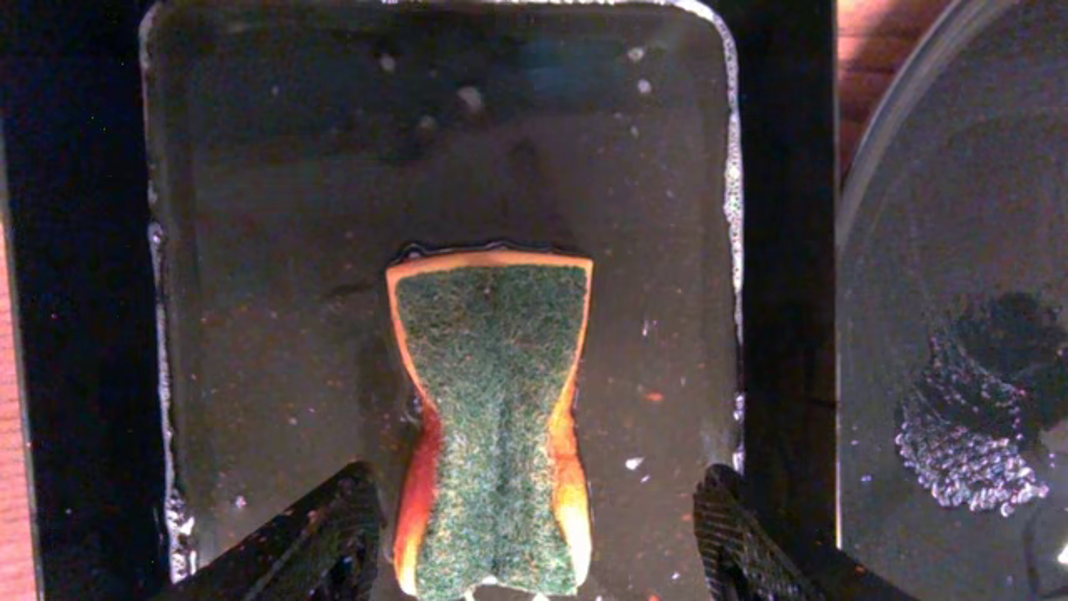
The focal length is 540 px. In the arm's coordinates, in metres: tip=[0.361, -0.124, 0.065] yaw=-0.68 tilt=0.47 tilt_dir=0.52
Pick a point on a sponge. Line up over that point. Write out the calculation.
Sponge: pixel (488, 306)
Where the gripper would land: (505, 433)
Error right in the image ≈ -0.004 m
Error up in the image ≈ 0.032 m
Image right, in the arm's axes = (cos(yaw), sin(yaw)) = (cos(-0.68), sin(-0.68)) = (0.778, -0.629)
Image up, in the arm's axes = (-sin(yaw), cos(yaw)) = (0.629, 0.778)
Move = error right × image right + error up × image up = -0.004 × (0.778, -0.629) + 0.032 × (0.629, 0.778) = (0.017, 0.027) m
Target = tip + move = (0.361, -0.124) + (0.017, 0.027) = (0.378, -0.097) m
Length of the move = √(0.017² + 0.027²) = 0.032 m
Already lined up (within 0.02 m)? 0.032 ≥ 0.02, so no
